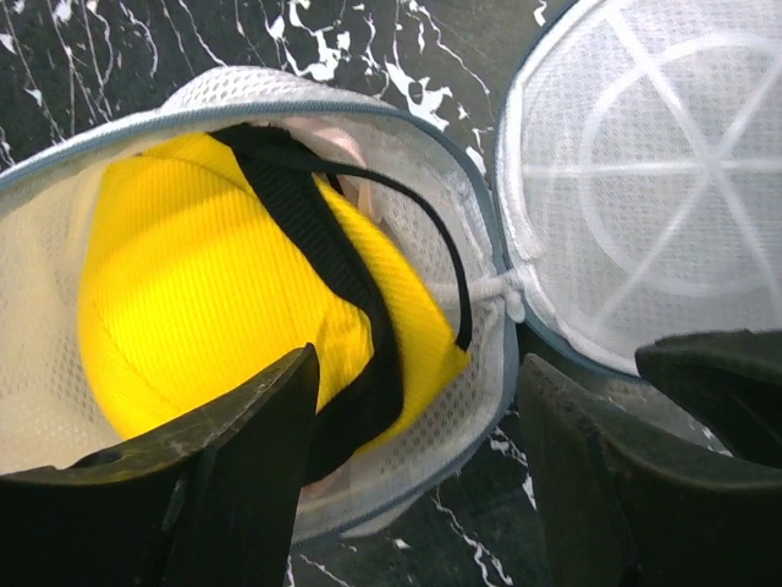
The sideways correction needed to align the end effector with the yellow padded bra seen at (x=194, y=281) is 3 inches left.
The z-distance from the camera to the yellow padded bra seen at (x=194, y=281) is 6 inches.
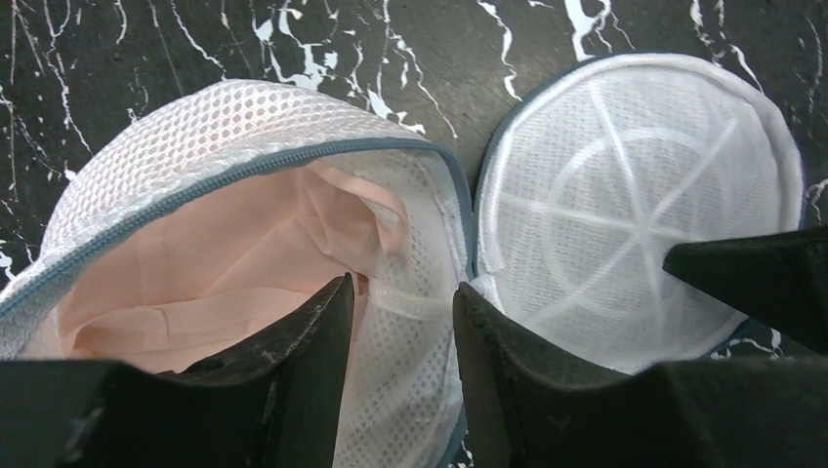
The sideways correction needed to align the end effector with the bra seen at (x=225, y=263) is 3 inches left.
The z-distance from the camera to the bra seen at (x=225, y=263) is 7 inches.
